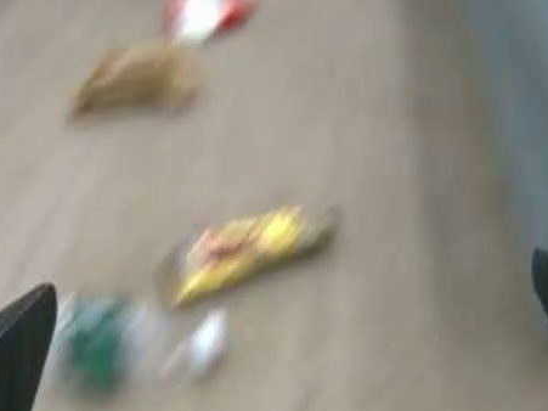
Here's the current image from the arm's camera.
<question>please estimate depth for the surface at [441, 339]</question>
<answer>620 millimetres</answer>
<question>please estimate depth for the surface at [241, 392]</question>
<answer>575 millimetres</answer>
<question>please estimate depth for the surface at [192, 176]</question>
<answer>815 millimetres</answer>
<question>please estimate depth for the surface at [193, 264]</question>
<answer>675 millimetres</answer>
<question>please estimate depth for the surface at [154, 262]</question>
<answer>701 millimetres</answer>
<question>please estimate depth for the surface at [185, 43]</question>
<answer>1093 millimetres</answer>
